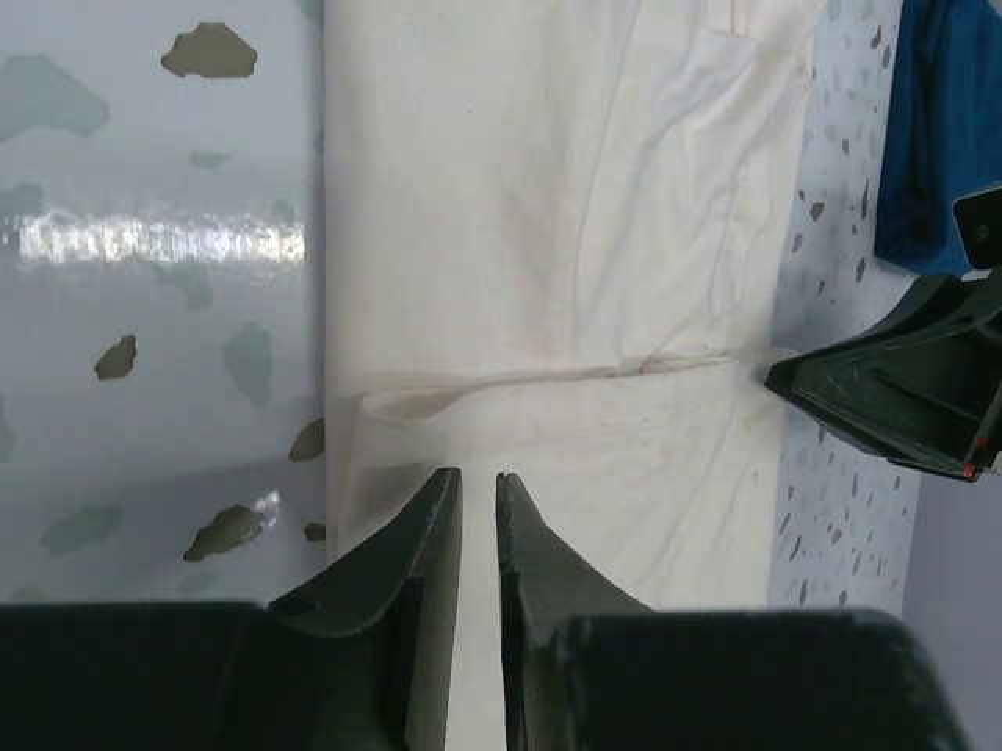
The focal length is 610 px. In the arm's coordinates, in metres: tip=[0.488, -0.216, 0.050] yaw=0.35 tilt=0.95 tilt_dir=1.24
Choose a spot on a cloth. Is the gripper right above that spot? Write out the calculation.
Cloth: pixel (944, 121)
Where the gripper would land: (411, 456)
Error right in the image ≈ 0.392 m
Error up in the image ≈ 0.155 m
Image right, in the arm's axes = (cos(yaw), sin(yaw)) = (cos(0.35), sin(0.35)) = (0.939, 0.343)
Image up, in the arm's axes = (-sin(yaw), cos(yaw)) = (-0.343, 0.939)
Move = error right * image right + error up * image up = 0.392 * (0.939, 0.343) + 0.155 * (-0.343, 0.939) = (0.315, 0.280) m
Target = tip + move = (0.488, -0.216) + (0.315, 0.280) = (0.803, 0.064) m
Length of the move = sqrt(0.315^2 + 0.280^2) = 0.421 m
Lined up (within 0.02 m)? 0.421 >= 0.02, so no
